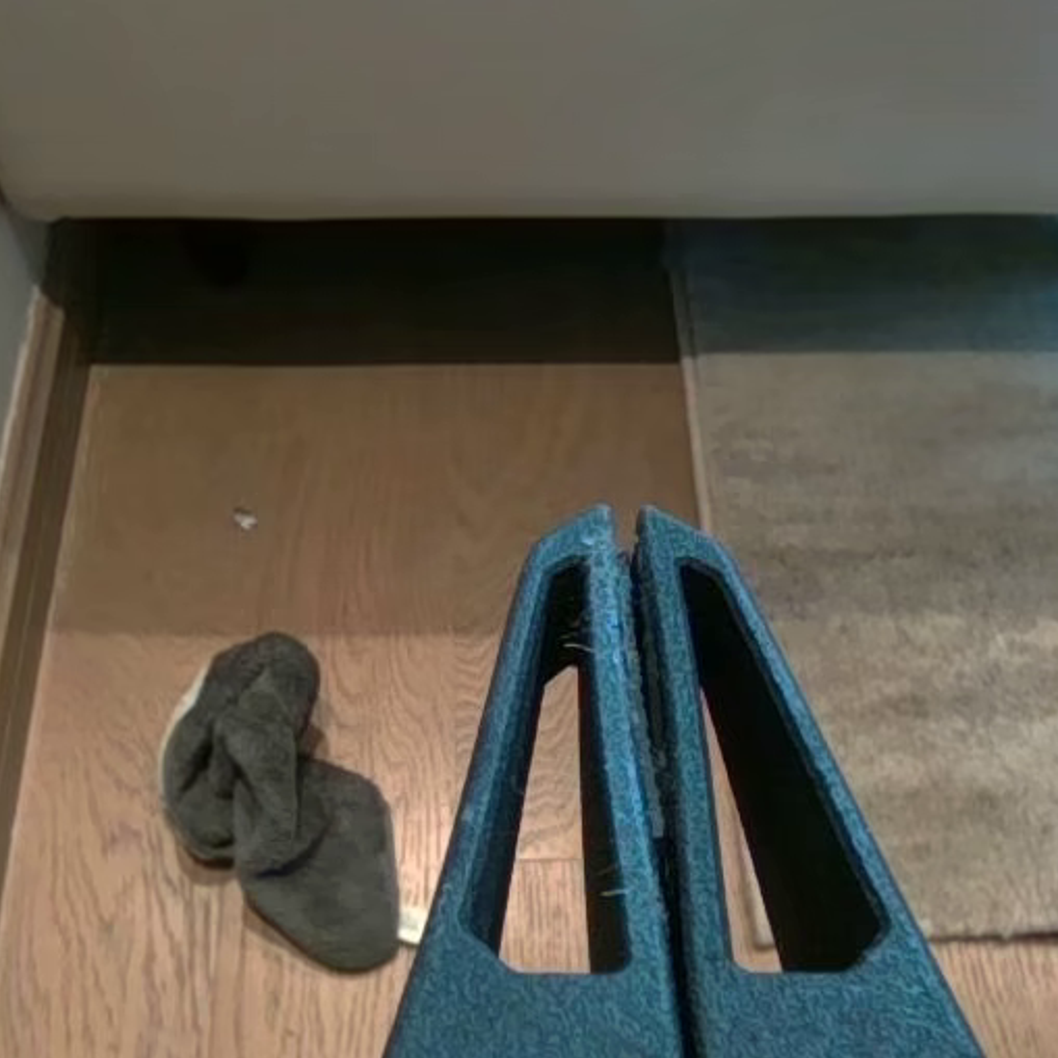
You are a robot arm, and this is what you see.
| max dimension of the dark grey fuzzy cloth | 0.176 m |
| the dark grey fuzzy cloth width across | 0.100 m |
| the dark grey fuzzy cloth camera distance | 0.691 m |
